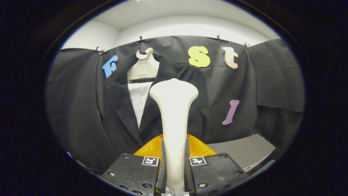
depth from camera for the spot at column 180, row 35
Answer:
64.7 cm
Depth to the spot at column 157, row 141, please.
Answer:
10.8 cm
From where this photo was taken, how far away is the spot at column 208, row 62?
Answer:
67.6 cm
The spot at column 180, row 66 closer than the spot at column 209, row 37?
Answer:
yes
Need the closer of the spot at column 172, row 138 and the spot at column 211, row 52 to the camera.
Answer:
the spot at column 172, row 138
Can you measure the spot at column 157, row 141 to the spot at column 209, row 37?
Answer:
101.6 cm
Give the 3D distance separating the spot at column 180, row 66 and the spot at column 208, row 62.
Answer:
55.2 cm
